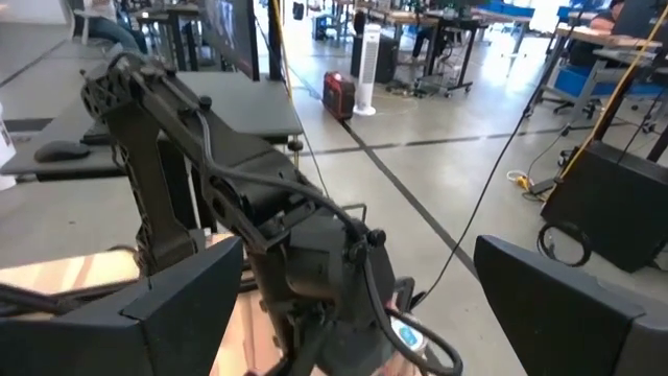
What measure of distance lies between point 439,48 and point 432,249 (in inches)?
140.41

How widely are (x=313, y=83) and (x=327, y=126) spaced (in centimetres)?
132.5

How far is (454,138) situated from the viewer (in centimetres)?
348.2

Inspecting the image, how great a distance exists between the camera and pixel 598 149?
2019 mm

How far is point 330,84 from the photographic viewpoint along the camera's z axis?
12.124 feet

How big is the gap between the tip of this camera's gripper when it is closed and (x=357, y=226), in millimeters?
135

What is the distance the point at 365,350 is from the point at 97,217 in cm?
235.8

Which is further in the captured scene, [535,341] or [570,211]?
[570,211]

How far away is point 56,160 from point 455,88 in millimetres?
4671

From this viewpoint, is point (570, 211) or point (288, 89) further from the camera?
point (570, 211)

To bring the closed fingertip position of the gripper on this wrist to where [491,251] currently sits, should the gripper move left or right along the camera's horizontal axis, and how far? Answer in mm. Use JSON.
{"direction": "right", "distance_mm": 36}

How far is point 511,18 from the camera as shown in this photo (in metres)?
4.496

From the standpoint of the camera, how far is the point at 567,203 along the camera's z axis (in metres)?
2.169

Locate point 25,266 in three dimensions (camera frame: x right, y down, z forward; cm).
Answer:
(-61.6, 15.6, 67.6)

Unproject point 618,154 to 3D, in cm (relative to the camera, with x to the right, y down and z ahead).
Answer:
(171.9, -21.0, 200.4)

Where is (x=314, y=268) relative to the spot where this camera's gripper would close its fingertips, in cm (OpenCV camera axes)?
(-2.3, 4.0, 13.8)

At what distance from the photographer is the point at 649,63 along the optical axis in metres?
2.212

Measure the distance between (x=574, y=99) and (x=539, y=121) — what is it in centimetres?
45.1

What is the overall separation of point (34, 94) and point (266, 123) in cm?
397.4

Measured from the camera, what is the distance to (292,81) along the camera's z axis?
4573 mm

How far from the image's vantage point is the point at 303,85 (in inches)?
177.32

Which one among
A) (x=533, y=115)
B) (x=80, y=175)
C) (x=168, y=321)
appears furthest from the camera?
(x=533, y=115)

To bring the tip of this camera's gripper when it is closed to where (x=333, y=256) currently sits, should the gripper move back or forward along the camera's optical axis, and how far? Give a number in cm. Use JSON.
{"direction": "forward", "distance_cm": 13.0}

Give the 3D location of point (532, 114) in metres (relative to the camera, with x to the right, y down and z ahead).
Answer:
(2.533, -0.939, 4.219)

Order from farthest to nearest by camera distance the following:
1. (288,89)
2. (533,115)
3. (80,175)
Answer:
(533,115), (288,89), (80,175)

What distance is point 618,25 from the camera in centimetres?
277.6
